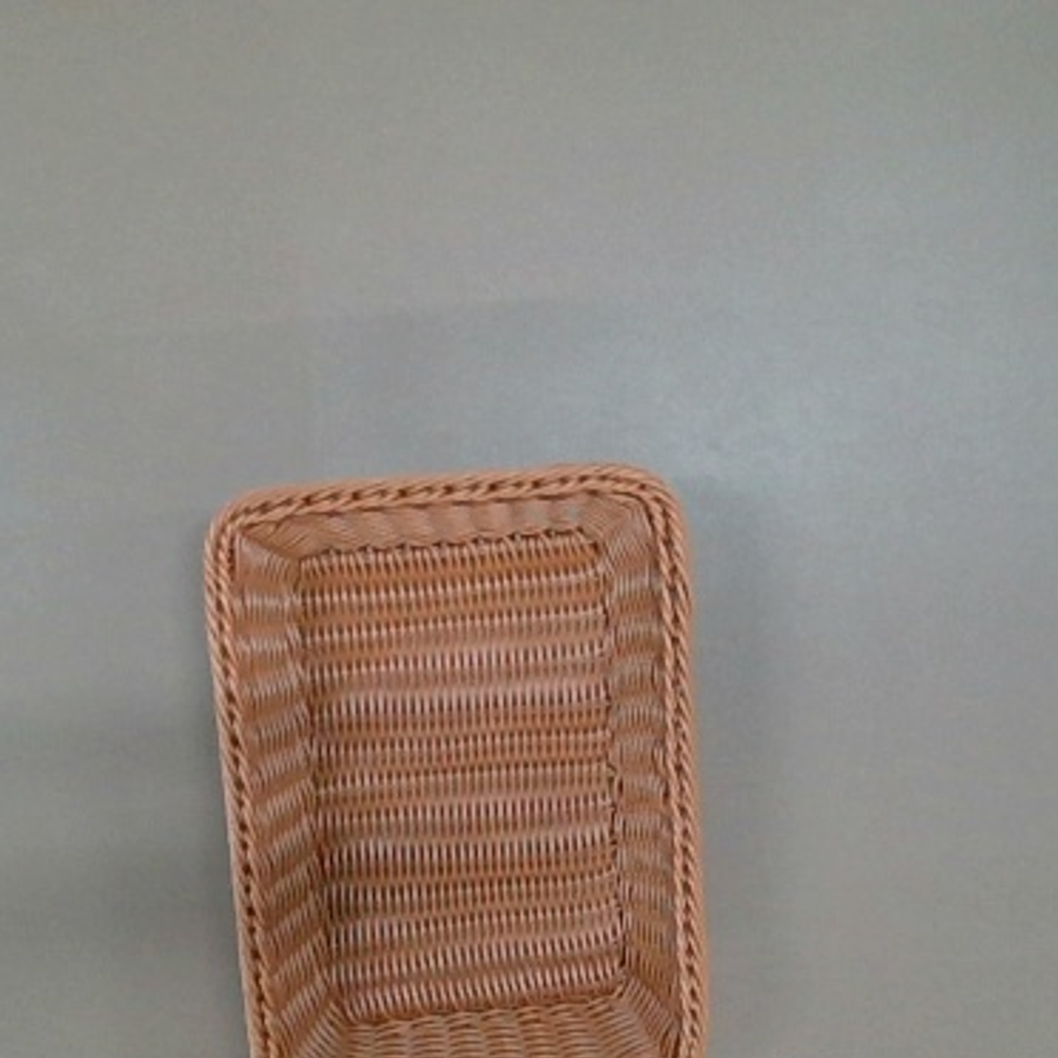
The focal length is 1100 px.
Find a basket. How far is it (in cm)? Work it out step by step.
Pixel: (456, 695)
Endpoints: (229, 814), (691, 776)
Size in pixels = sqrt((691 - 229)^2 + (814 - 776)^2) = 464 px
Actual size ≈ 24.0 cm
Distance = focal length * actual size / size in pixels = 1100 * 24.0 / 464 = 56.9 cm
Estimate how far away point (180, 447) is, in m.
0.61
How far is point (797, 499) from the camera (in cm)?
61.2
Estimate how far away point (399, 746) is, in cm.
62.5
